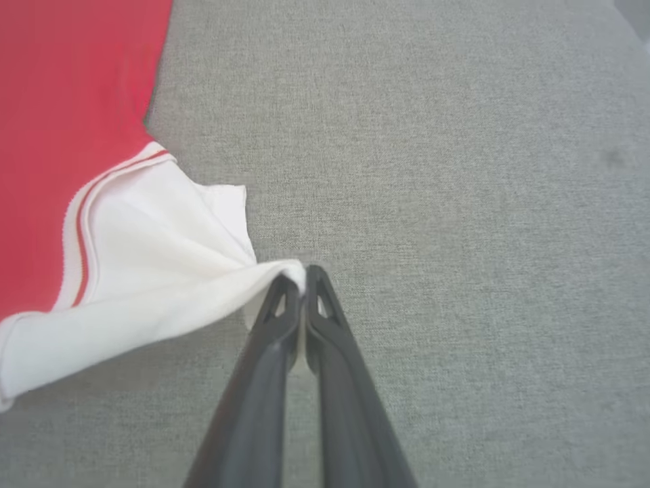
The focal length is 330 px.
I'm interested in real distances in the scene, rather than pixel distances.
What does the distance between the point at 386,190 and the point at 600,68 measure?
0.20m

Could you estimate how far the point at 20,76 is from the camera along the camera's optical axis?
196 mm

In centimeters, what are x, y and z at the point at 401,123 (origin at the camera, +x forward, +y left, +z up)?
(21.2, -4.7, 7.4)

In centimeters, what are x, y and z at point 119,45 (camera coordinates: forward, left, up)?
(21.6, 14.3, 13.9)

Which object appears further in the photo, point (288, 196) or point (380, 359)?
point (288, 196)

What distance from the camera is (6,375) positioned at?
0.13 meters

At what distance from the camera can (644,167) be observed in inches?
8.72

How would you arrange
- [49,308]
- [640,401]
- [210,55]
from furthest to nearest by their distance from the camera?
1. [210,55]
2. [640,401]
3. [49,308]

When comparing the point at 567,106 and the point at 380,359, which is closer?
the point at 380,359

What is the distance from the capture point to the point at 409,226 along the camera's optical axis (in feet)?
0.62

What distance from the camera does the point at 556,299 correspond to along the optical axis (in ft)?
0.60

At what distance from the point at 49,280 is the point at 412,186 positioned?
7.85 inches

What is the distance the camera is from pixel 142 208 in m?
0.16

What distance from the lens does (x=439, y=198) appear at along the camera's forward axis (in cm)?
19.6

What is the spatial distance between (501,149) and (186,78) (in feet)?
0.67

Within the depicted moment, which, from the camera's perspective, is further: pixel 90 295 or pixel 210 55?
pixel 210 55

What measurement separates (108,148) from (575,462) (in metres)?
0.28

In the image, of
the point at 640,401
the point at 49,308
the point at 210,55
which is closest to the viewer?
the point at 49,308

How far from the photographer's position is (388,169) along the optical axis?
0.652ft

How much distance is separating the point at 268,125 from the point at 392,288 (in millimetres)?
121

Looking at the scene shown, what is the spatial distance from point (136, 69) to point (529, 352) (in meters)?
0.28

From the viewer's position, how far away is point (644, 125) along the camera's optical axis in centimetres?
23.6

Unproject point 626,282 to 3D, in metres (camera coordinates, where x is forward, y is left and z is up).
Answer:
(0.190, -0.161, -0.021)
